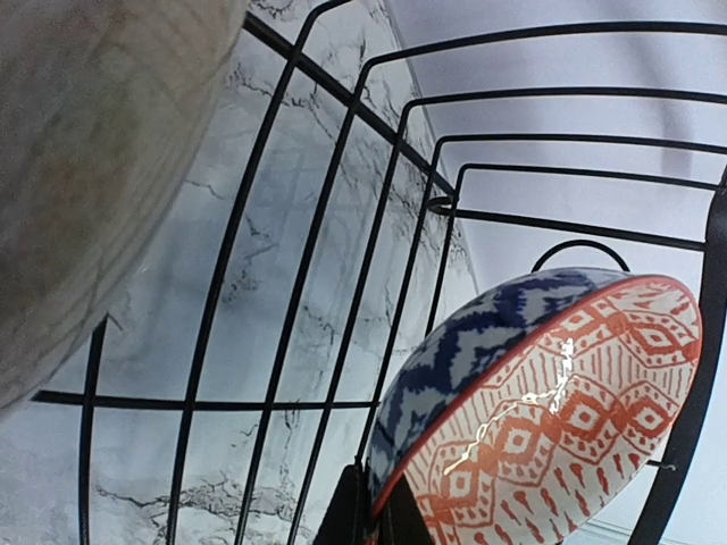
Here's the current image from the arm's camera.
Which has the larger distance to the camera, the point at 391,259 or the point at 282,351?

point at 391,259

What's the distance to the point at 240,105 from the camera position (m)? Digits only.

0.107

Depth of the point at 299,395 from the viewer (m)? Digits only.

0.149

